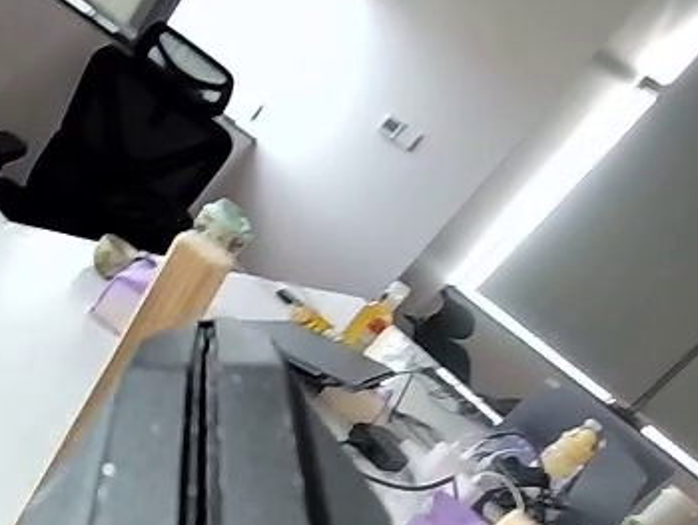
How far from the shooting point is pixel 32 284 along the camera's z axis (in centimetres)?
61.4

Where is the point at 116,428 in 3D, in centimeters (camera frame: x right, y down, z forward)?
(-2.7, 1.9, 6.6)

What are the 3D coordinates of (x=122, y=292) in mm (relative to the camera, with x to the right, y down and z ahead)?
(-256, 33, 655)

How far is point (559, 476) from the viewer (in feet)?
4.556

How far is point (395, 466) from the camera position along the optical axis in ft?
2.983

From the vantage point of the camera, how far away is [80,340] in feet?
1.935

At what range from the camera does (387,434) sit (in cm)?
97.2

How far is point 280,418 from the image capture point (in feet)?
0.235

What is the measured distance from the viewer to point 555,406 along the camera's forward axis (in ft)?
5.367

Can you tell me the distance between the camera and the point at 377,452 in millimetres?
892

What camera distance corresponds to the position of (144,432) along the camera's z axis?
6.6 centimetres
